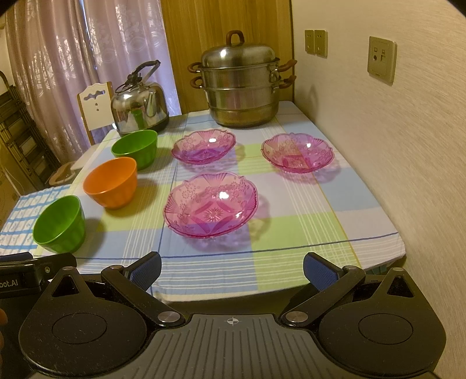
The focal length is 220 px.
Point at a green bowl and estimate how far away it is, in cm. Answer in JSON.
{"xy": [55, 228], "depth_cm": 41.9}
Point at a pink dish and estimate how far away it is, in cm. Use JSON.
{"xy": [207, 205], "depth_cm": 46.6}
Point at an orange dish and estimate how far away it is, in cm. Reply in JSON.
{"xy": [115, 174], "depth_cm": 54.0}
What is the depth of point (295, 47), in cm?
72.2
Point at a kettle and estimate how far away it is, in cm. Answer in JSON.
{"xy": [138, 104], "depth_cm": 69.8}
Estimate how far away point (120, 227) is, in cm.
45.2
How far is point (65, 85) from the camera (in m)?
1.364
